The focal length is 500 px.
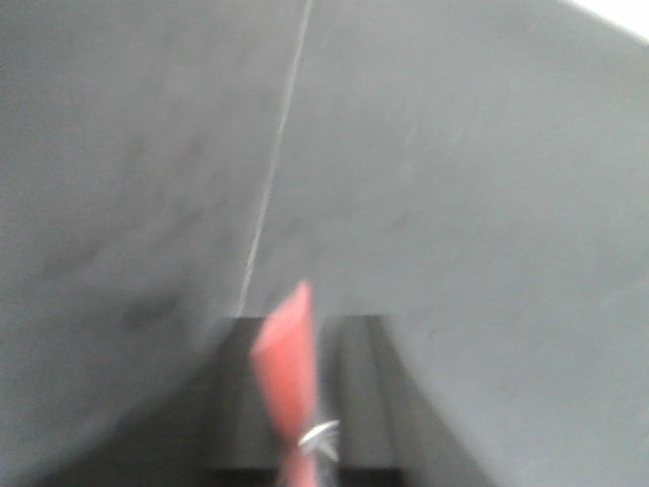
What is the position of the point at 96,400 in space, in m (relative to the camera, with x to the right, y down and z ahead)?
(-0.072, 0.060, 0.168)

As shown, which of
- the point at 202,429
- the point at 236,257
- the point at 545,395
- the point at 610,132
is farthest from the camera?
the point at 610,132

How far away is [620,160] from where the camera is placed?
31.2cm

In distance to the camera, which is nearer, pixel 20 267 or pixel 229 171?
pixel 20 267

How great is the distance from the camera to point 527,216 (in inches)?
10.55

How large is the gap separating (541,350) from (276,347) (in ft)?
0.63

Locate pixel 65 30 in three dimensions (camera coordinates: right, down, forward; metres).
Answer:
(-0.106, -0.082, 0.217)

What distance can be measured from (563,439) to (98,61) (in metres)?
0.26

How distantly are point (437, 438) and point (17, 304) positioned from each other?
15.5 cm

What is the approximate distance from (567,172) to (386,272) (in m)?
0.14

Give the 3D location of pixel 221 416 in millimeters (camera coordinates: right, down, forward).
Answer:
(-13, 28, 71)

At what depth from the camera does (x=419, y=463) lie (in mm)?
65

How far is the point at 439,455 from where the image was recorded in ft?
0.22

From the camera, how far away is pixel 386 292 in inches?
8.75

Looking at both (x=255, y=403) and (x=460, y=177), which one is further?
(x=460, y=177)

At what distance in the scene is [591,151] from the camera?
30.6 centimetres

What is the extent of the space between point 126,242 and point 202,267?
0.098ft

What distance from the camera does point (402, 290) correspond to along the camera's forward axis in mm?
225

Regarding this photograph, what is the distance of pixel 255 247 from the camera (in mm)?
209

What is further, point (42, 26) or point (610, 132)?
point (610, 132)

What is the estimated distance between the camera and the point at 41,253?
0.590 ft

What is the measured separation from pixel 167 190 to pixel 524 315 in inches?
6.93

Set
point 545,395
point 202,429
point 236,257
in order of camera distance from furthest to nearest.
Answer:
1. point 545,395
2. point 236,257
3. point 202,429
